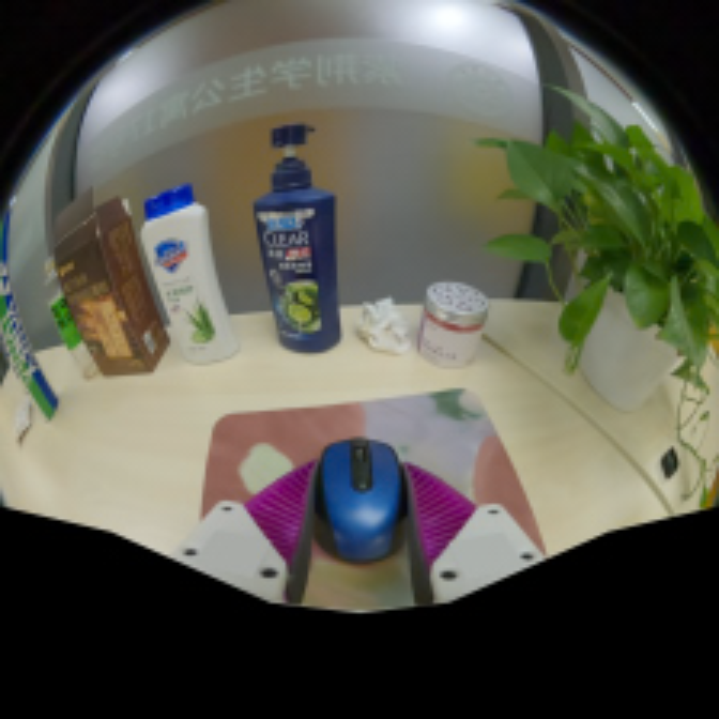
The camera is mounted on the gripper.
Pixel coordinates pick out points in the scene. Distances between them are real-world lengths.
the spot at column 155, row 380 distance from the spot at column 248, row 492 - 20.5 cm
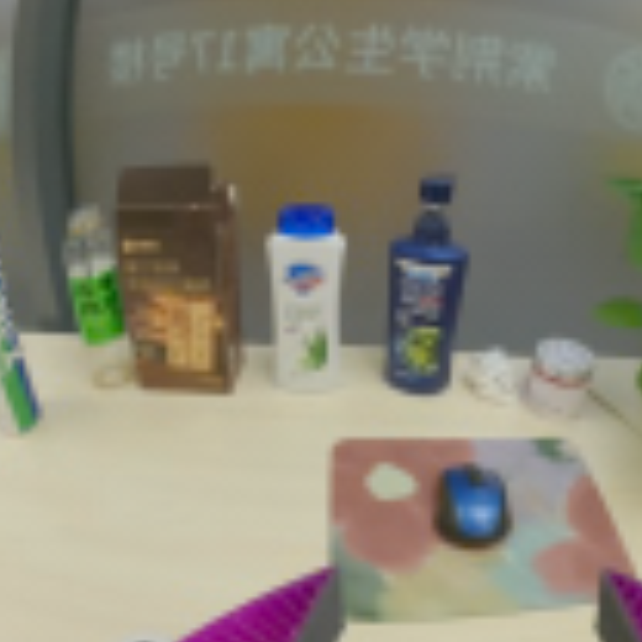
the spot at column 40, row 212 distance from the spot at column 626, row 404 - 83.7 cm
